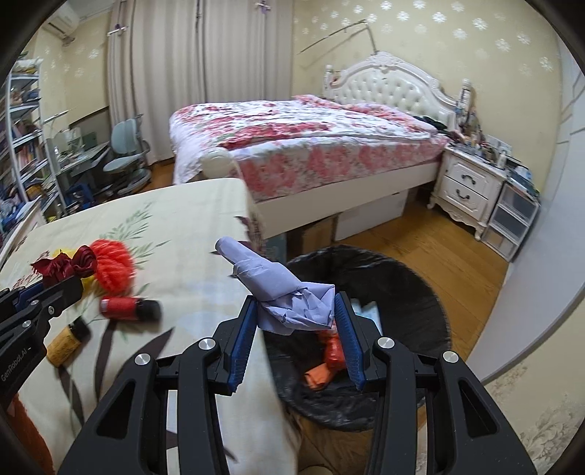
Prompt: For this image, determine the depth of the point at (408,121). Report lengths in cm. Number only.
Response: 125.4

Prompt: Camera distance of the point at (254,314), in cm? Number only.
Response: 10.5

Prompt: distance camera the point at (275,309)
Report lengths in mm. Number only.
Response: 105

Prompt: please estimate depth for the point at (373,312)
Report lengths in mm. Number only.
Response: 348

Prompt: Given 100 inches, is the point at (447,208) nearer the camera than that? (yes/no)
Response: yes

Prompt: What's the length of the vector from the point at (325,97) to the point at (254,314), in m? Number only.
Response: 3.144

